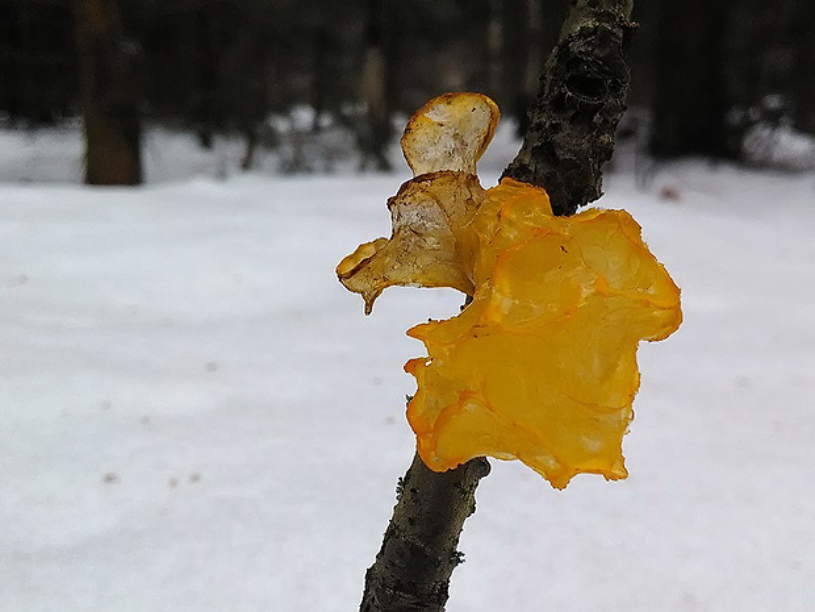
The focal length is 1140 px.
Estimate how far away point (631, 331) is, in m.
0.17
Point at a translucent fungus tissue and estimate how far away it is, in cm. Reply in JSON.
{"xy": [519, 307], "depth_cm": 16.8}
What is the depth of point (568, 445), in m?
0.17
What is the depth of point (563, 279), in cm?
17.2
